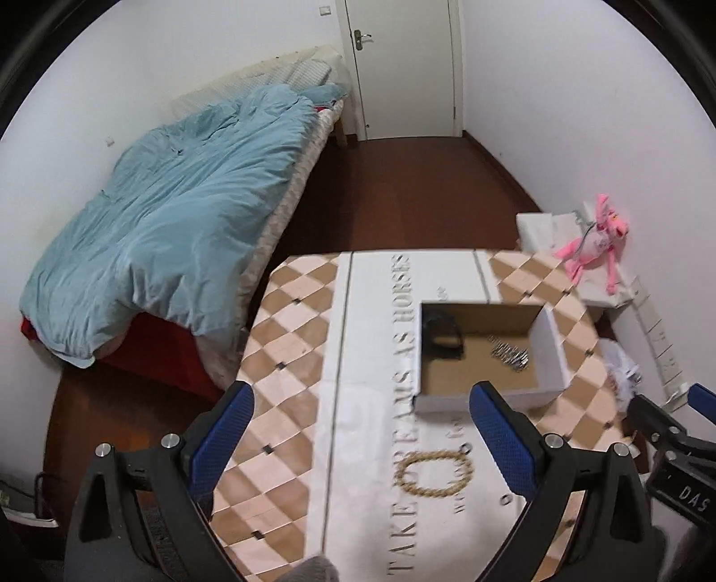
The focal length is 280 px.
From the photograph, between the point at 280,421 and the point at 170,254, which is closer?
the point at 280,421

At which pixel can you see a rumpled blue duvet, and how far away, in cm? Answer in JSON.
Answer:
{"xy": [170, 224], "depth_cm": 38.2}

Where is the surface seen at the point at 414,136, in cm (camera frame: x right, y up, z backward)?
(47.5, 145.7, -204.2)

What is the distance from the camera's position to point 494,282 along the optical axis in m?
0.415

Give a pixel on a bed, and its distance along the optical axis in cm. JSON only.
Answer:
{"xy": [287, 179], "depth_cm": 66.6}

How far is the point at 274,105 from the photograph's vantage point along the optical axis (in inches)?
42.21

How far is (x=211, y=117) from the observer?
1.261 metres

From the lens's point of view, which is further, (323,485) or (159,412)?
(159,412)

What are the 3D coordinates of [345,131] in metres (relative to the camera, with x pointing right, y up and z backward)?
(-0.122, 1.469, -2.014)

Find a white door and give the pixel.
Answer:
[405,67]

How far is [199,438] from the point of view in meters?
0.067

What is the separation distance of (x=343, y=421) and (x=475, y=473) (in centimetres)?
17.2

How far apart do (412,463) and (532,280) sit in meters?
0.353

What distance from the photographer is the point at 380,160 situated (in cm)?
176.5

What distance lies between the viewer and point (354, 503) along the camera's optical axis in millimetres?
247

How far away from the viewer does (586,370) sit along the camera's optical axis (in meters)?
0.291

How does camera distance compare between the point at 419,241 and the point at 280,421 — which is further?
the point at 419,241

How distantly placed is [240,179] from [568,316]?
0.695m

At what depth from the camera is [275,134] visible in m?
0.744

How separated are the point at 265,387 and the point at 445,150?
2121 mm
